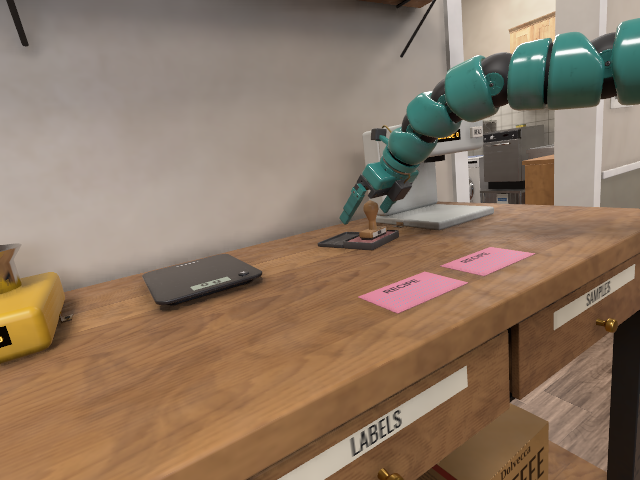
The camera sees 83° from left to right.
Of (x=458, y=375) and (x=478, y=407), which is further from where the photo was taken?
(x=478, y=407)

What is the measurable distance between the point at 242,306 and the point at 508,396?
0.37 m

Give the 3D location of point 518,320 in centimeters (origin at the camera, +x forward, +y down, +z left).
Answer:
(44.1, 9.8, -24.2)

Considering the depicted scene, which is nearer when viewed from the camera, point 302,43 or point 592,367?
point 302,43

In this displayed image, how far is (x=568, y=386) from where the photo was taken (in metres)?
1.57

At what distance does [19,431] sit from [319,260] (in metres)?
0.48

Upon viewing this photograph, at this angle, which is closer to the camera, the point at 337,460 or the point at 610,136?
the point at 337,460

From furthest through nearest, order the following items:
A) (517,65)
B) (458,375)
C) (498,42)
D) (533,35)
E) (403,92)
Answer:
(498,42)
(533,35)
(403,92)
(517,65)
(458,375)

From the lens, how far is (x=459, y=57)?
3.963 feet

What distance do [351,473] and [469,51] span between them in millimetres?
5872

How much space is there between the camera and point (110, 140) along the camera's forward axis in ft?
2.42

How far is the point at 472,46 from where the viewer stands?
4993 mm

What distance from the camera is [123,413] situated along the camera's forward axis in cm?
30.7

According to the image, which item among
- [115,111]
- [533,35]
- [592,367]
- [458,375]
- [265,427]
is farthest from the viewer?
[533,35]

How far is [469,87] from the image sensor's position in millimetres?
504

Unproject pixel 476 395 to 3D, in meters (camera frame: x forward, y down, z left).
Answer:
(0.426, 0.183, -0.184)

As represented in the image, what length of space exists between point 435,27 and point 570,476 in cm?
132.1

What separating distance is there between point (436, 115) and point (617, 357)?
69.1 centimetres

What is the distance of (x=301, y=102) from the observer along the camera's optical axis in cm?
94.6

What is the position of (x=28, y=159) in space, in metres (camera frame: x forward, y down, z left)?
(0.673, -0.150, 0.542)

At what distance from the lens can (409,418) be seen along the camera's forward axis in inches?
14.49

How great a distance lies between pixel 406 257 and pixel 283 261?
239mm

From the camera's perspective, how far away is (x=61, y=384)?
36.8cm
